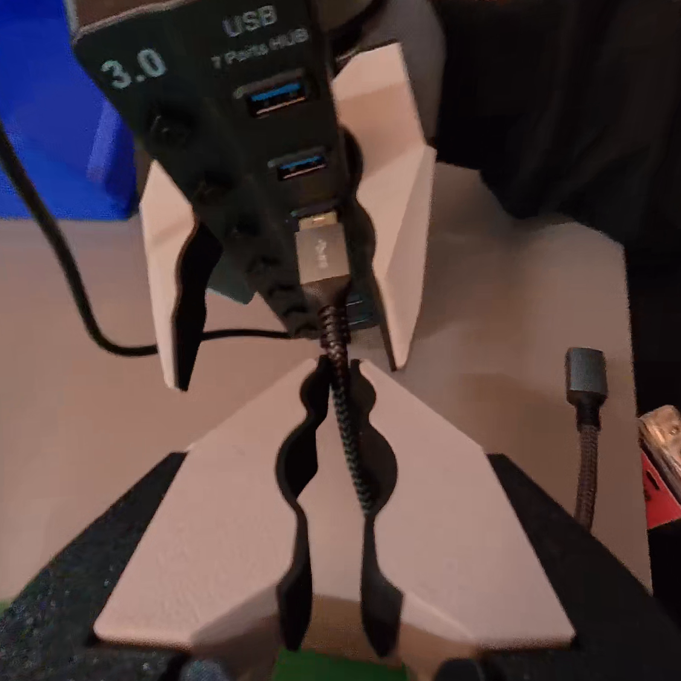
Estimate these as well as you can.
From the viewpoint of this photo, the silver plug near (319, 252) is 143 millimeters away.
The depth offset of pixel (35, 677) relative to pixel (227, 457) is -39 millimeters.
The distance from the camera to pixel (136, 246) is 383 millimeters.
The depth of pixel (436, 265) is 330 millimeters.
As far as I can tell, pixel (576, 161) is 271 millimeters from the camera.
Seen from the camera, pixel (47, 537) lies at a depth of 321 millimeters.
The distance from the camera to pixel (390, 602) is 65 millimeters.
